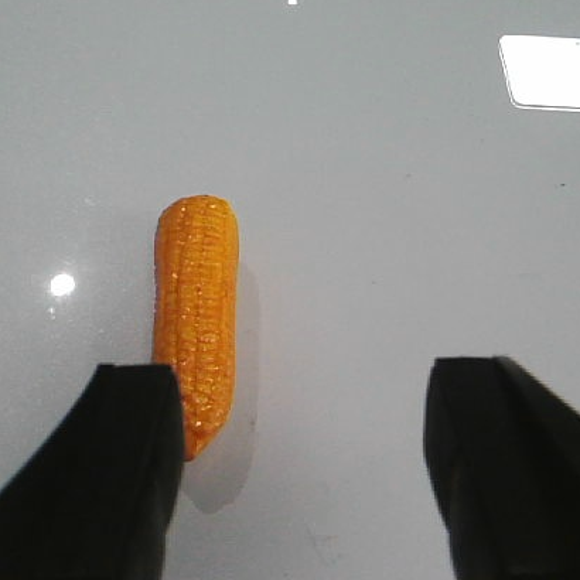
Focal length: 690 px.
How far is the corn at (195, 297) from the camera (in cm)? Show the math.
Real span ≈ 13.0 cm
Endpoints: (193, 457), (197, 196)
Apparent span = √((197 - 193)² + (457 - 196)²) = 261 px
Distance from the camera = focal length · real span / apparent span = 690 · 13.0 / 261 = 34.4 cm
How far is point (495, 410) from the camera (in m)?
0.10
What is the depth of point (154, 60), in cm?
48.6
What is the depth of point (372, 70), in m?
0.49
